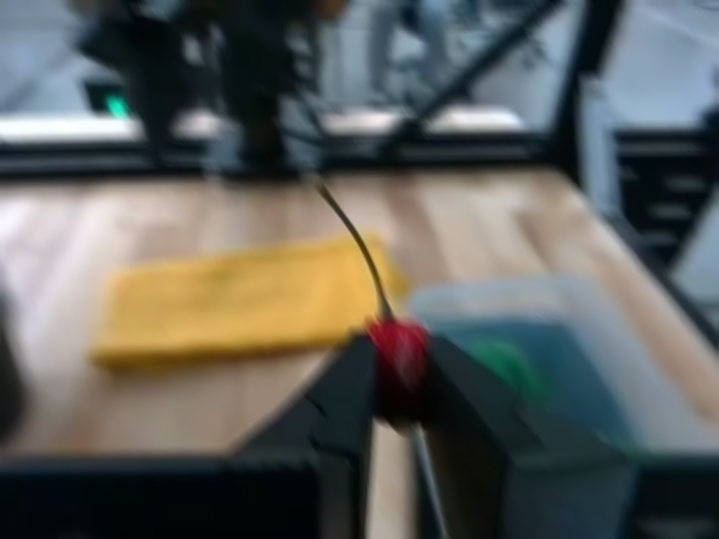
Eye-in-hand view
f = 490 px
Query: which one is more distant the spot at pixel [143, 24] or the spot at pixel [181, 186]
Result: The spot at pixel [181, 186].
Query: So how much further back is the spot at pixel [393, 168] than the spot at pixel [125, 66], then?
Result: About 12.9 inches.
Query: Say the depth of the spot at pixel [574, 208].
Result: About 21.1 inches.
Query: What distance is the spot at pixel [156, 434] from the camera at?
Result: About 12.4 inches.
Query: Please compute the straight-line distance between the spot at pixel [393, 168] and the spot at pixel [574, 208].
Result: About 8.4 inches.
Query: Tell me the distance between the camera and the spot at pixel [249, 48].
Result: About 19.3 inches.
